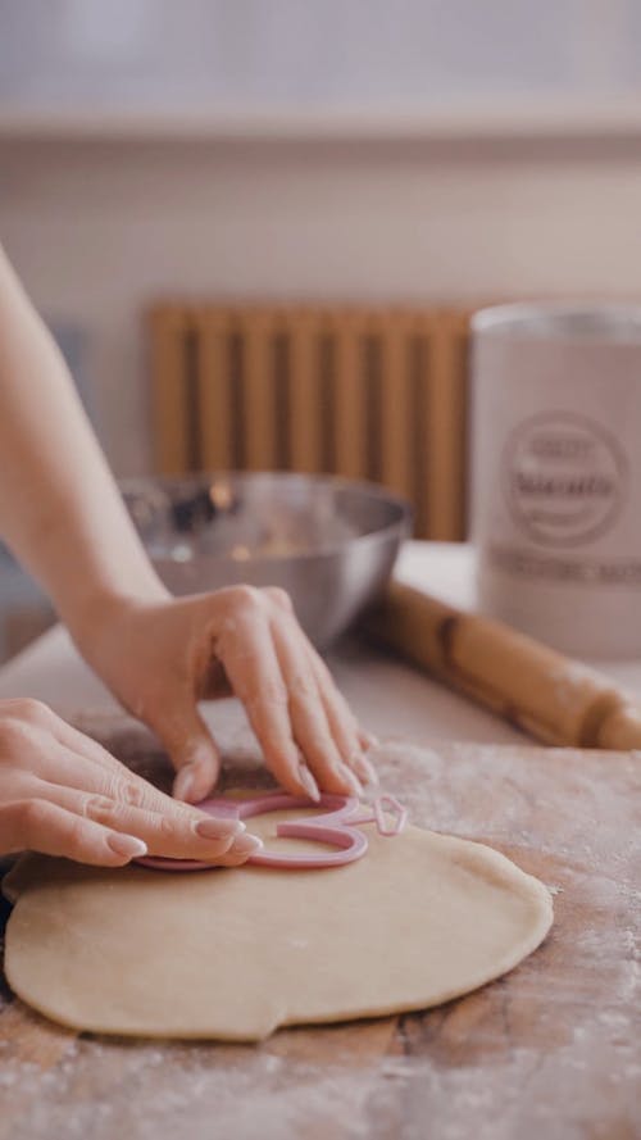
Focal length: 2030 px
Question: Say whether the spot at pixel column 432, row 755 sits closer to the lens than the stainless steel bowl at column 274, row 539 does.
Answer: Yes.

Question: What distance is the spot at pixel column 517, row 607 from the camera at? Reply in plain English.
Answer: Roughly 1.45m.

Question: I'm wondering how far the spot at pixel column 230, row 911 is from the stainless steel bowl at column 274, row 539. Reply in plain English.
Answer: Just about 0.57m.

